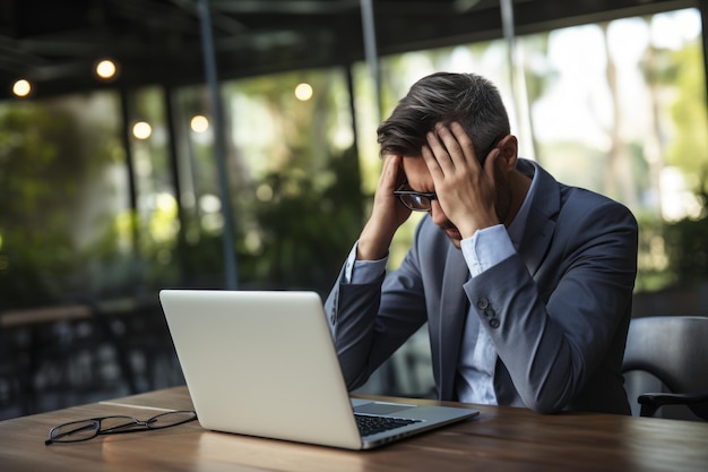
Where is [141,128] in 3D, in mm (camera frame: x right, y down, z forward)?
(-1278, -648, 5734)

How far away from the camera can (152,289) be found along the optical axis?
18.8ft

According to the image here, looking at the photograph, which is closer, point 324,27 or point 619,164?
point 619,164

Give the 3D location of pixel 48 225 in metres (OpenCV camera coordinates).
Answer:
(-1.74, -0.06, 5.41)

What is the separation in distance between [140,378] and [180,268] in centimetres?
70

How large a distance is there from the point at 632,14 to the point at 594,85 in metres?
0.38

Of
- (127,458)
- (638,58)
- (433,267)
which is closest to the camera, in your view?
(127,458)

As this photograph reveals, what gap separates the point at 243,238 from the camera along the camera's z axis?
5840 millimetres

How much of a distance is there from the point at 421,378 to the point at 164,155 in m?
2.04

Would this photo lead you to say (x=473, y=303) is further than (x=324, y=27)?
No

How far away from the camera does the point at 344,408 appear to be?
1.60 metres

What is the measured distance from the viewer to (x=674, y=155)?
4312 mm

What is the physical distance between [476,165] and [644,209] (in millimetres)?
2646

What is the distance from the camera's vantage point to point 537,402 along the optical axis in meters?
1.81

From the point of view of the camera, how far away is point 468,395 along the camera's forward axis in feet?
7.37

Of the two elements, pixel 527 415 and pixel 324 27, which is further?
pixel 324 27

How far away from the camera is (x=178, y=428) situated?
200 cm

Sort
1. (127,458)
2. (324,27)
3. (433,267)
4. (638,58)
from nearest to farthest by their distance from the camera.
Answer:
1. (127,458)
2. (433,267)
3. (638,58)
4. (324,27)

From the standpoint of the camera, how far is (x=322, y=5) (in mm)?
5605

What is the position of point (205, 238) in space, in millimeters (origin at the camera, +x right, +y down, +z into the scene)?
(-909, 14, 5816)

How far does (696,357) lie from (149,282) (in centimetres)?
393

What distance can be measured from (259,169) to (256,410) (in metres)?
4.13

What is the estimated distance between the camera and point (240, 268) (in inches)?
231
